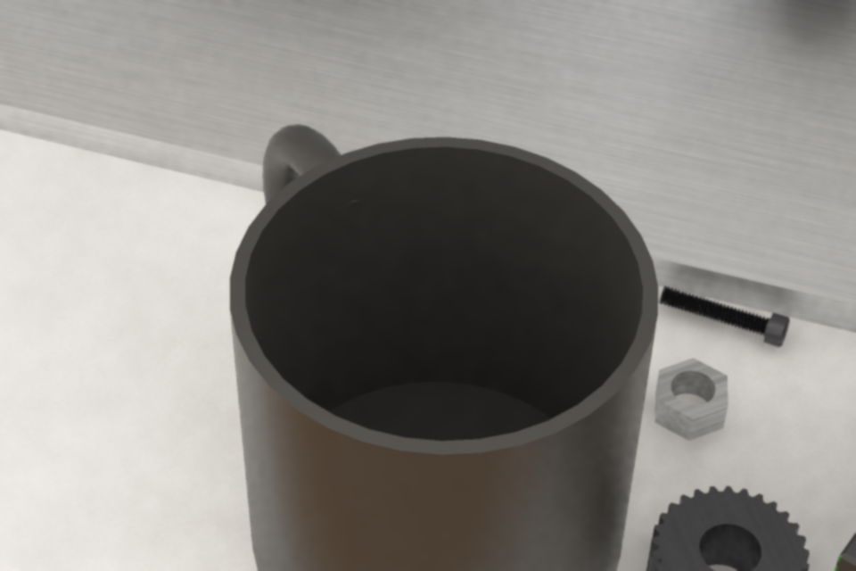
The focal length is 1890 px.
<question>How far is the bolt seen at (728, 315) from where the picture was taken?
A) 46 centimetres B) 66 centimetres</question>
<answer>A</answer>
<question>The surface at (421, 235) and the bolt seen at (728, 315): distance?
A) 4 centimetres B) 2 centimetres C) 19 centimetres D) 9 centimetres</question>
<answer>D</answer>
<question>the depth at the surface at (780, 2)?
A) 256 centimetres B) 54 centimetres C) 90 centimetres D) 152 centimetres</question>
<answer>B</answer>
<question>In this picture, how far from the camera is the surface at (308, 47)?
A) 36 centimetres B) 52 centimetres</question>
<answer>B</answer>
<question>So how far away from us is the mug seen at (438, 348) in this picture?
A) 44 centimetres B) 25 centimetres</question>
<answer>A</answer>
